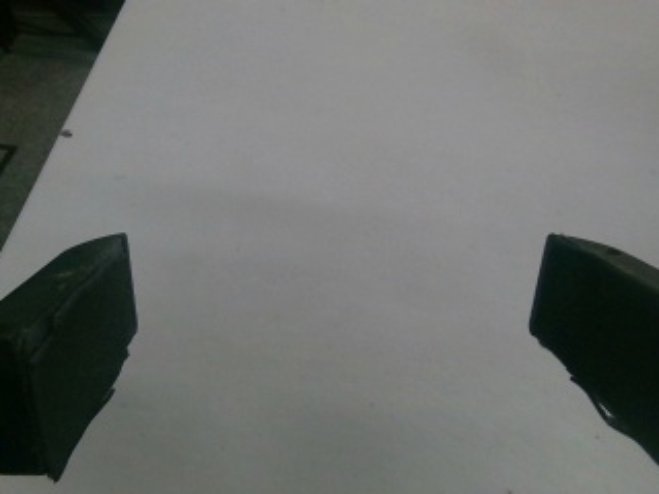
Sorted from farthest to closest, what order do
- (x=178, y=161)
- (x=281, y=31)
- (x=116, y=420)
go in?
(x=281, y=31) → (x=178, y=161) → (x=116, y=420)

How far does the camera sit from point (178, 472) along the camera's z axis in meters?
0.110

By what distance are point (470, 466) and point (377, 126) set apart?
0.142 meters

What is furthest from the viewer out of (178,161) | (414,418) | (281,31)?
(281,31)

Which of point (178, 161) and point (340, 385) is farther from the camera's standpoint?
point (178, 161)

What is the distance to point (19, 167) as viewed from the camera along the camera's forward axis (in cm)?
108.1

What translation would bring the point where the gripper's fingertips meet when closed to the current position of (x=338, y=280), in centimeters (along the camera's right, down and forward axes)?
(0.4, 1.0, 4.2)

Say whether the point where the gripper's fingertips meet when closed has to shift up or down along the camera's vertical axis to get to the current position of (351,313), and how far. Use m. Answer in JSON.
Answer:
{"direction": "down", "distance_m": 0.020}

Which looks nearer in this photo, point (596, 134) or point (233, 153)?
point (233, 153)

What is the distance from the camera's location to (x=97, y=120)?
17.3 centimetres

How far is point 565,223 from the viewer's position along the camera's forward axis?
0.642 ft

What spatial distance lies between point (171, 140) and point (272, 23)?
10.8 centimetres

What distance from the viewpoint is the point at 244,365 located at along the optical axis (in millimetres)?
130

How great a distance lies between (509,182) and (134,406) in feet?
0.567

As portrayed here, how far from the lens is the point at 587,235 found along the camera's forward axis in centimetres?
19.5

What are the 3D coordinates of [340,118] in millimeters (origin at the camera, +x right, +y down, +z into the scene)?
(5, -59, 205)

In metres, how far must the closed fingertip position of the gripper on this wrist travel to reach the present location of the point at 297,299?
0.039

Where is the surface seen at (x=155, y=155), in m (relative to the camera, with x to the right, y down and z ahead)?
(-0.068, -0.036, 0.168)

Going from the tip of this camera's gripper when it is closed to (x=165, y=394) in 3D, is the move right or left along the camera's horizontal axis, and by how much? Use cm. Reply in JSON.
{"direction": "left", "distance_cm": 4.4}

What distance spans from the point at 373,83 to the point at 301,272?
121 mm

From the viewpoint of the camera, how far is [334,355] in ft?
0.454

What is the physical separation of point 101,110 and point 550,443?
0.658 feet

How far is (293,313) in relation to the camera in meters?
0.143

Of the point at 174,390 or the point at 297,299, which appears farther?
the point at 297,299

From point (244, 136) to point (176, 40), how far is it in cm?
7.6

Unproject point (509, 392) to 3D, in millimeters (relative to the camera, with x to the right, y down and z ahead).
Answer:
(56, 45, 145)

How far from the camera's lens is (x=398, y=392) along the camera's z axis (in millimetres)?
136
